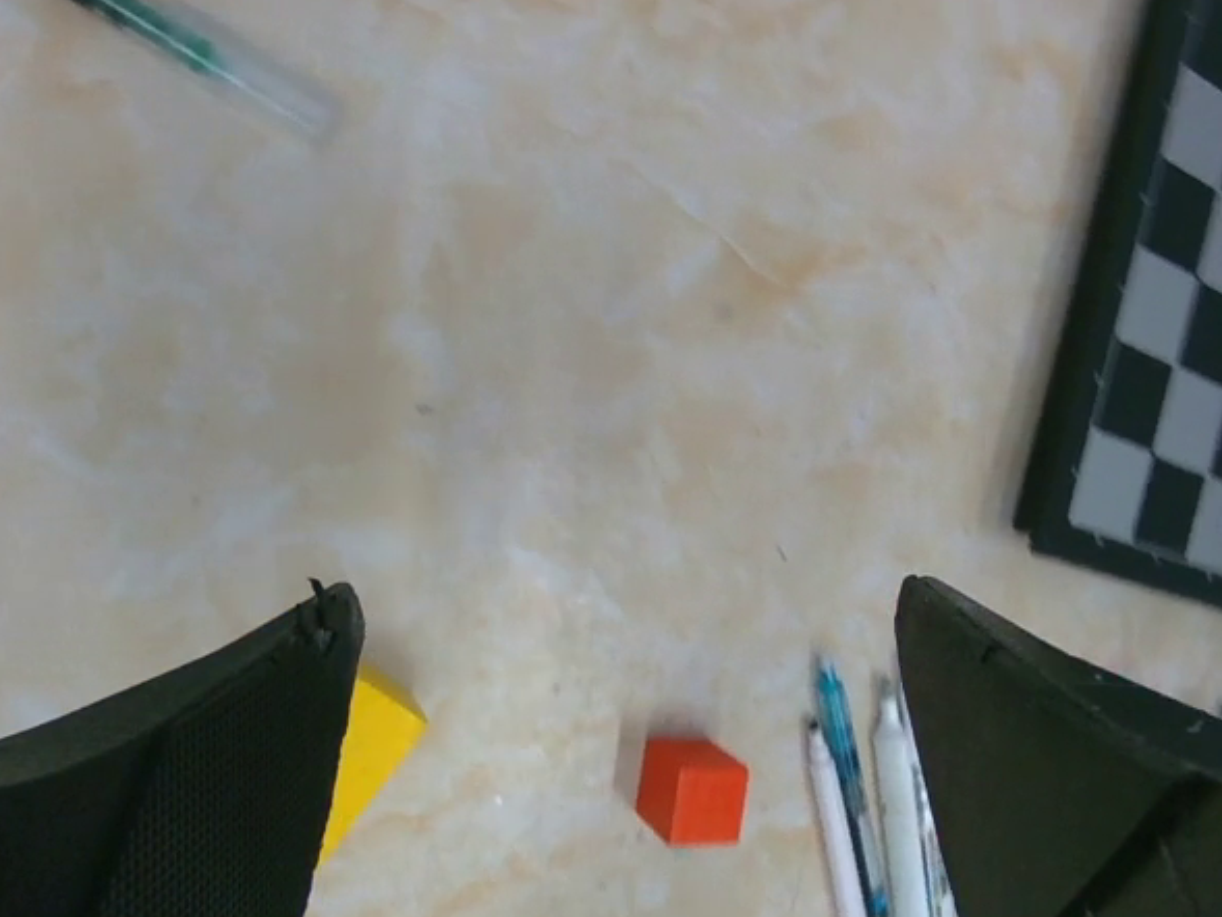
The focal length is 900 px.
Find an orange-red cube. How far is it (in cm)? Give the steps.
Location: (689, 779)
Opposite edges: (640, 785), (743, 801)
Size in pixels = √((743 − 640)² + (801 − 785)²) = 104 px
Physical size ≈ 3.3 cm
Distance = focal length × physical size / size in pixels = 900 × 3.3 / 104 = 28.6 cm
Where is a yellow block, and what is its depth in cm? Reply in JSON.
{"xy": [384, 727], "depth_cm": 23.3}
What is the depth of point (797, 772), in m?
0.319
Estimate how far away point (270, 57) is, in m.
0.229
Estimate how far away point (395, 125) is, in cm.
24.3
